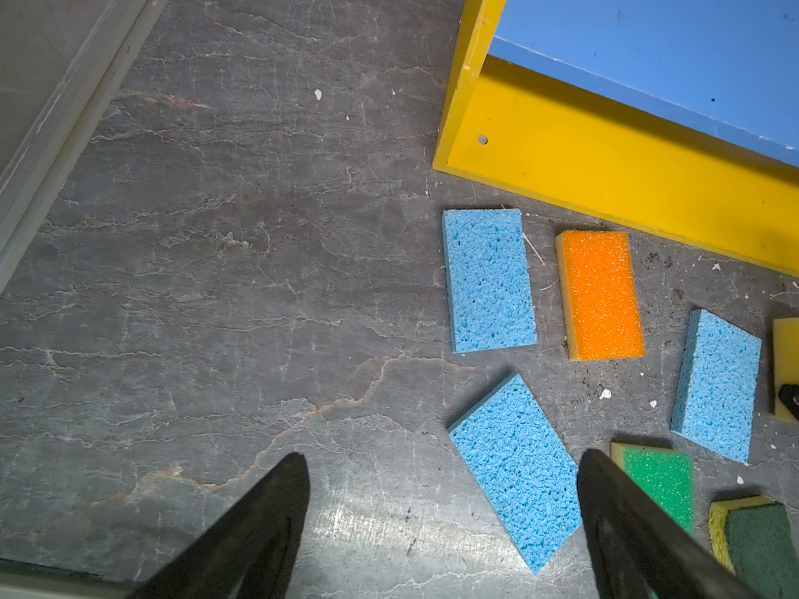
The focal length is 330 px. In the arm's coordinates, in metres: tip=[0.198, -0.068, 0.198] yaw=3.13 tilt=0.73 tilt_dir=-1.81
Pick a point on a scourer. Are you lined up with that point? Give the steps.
Scourer: at (660, 468)
Spot straight below the gripper: (394, 410)
Gap right in the image: about 0.231 m
Gap up in the image: about -0.050 m
Image right, in the arm's axes = (cos(yaw), sin(yaw)) = (cos(3.13), sin(3.13)) = (-1.000, 0.012)
Image up, in the arm's axes = (-sin(yaw), cos(yaw)) = (-0.012, -1.000)
Move = gap right * image right + gap up * image up = 0.231 * (-1.000, 0.012) + (-0.050) * (-0.012, -1.000) = (-0.230, 0.053) m
Goal = tip + move = (0.198, -0.068) + (-0.230, 0.053) = (-0.032, -0.015) m
Length of the move = sqrt((-0.230)^2 + 0.053^2) = 0.236 m
Lined up (within 0.02 m)? 0.236 >= 0.02, so no
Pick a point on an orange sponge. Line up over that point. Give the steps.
Orange sponge: at (603, 319)
Spot straight below the gripper: (394, 410)
Gap right in the image: about 0.188 m
Gap up in the image: about 0.072 m
Image right, in the arm's axes = (cos(yaw), sin(yaw)) = (cos(3.13), sin(3.13)) = (-1.000, 0.012)
Image up, in the arm's axes = (-sin(yaw), cos(yaw)) = (-0.012, -1.000)
Move = gap right * image right + gap up * image up = 0.188 * (-1.000, 0.012) + 0.072 * (-0.012, -1.000) = (-0.189, -0.070) m
Goal = tip + move = (0.198, -0.068) + (-0.189, -0.070) = (0.009, -0.138) m
Length of the move = sqrt((-0.189)^2 + (-0.070)^2) = 0.202 m
Already lined up (within 0.02 m)? 0.202 >= 0.02, so no
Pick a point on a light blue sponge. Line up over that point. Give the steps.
Light blue sponge: at (720, 360)
Spot straight below the gripper: (394, 410)
Gap right in the image: about 0.320 m
Gap up in the image: about 0.037 m
Image right, in the arm's axes = (cos(yaw), sin(yaw)) = (cos(3.13), sin(3.13)) = (-1.000, 0.012)
Image up, in the arm's axes = (-sin(yaw), cos(yaw)) = (-0.012, -1.000)
Move = gap right * image right + gap up * image up = 0.320 * (-1.000, 0.012) + 0.037 * (-0.012, -1.000) = (-0.320, -0.033) m
Goal = tip + move = (0.198, -0.068) + (-0.320, -0.033) = (-0.122, -0.101) m
Length of the move = sqrt((-0.320)^2 + (-0.033)^2) = 0.322 m
Already lined up (within 0.02 m)? 0.322 >= 0.02, so no
